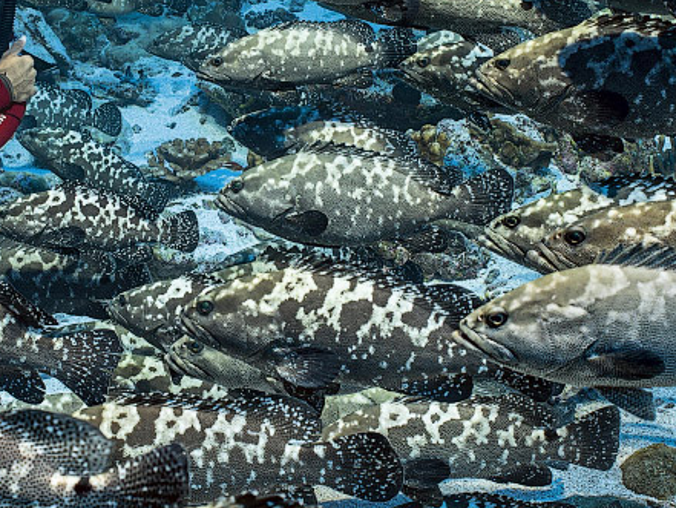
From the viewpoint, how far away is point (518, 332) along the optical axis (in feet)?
9.94

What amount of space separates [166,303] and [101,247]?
2.89 feet

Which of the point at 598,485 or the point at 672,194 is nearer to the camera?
the point at 672,194

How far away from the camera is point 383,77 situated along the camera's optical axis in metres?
6.40

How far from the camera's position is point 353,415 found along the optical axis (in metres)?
4.25

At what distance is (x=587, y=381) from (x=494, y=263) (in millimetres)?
3967

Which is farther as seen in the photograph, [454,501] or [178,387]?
[178,387]

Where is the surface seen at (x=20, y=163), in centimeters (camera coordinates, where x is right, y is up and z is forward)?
(-300, 85, 884)

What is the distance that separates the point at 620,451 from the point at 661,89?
2.29 metres

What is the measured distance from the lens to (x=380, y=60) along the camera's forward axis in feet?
18.4

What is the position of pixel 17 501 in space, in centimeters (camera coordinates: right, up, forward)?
(-79, -61, 237)

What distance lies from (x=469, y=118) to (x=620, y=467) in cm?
215

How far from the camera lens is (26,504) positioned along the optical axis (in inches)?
93.2

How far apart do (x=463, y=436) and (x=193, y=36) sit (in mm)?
6533

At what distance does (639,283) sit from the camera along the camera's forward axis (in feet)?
9.86

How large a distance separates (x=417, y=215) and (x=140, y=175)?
309 cm

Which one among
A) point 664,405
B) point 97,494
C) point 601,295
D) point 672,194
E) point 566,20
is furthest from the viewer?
point 664,405

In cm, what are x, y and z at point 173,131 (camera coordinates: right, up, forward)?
(-167, 124, 963)

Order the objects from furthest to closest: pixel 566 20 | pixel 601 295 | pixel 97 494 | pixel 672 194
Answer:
1. pixel 566 20
2. pixel 672 194
3. pixel 601 295
4. pixel 97 494

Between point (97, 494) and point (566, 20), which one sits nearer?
point (97, 494)

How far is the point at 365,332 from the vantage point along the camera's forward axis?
3.74 metres

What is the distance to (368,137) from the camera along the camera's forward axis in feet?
19.2

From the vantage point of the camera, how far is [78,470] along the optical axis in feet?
7.78
